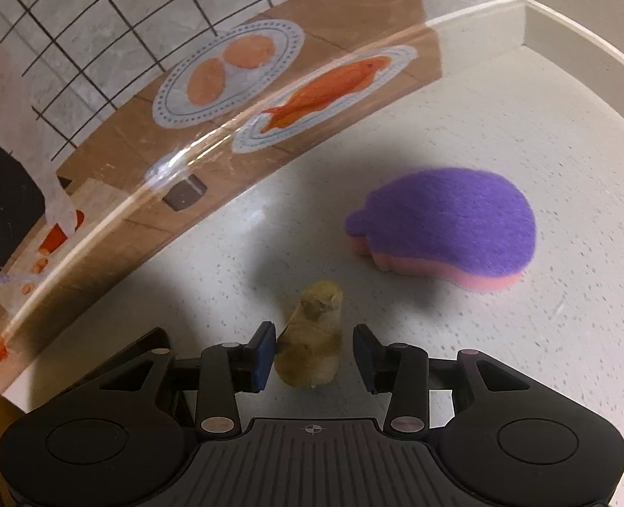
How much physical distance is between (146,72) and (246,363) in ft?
0.574

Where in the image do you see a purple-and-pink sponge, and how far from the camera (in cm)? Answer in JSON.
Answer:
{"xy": [444, 228], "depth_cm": 17.0}

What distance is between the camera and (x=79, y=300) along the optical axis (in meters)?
0.251

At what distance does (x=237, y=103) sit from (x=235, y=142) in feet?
0.095

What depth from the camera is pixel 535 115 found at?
0.212 meters

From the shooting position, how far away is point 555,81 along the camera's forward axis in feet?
0.716

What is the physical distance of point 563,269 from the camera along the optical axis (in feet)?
0.530

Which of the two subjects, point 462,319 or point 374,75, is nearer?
point 462,319

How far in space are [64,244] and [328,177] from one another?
0.229m

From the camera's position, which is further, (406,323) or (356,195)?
(356,195)

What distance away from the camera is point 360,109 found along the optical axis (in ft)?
0.778

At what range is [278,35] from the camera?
0.172 m

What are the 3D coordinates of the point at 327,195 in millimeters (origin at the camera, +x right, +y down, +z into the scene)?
(12, -42, 234)

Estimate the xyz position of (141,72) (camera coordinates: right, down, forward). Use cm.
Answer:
(-10.4, -11.0, 15.3)

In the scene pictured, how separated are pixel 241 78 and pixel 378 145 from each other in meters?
0.116

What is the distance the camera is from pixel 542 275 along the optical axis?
165 millimetres

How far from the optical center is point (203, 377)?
80 mm

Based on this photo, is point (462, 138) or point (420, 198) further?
point (462, 138)
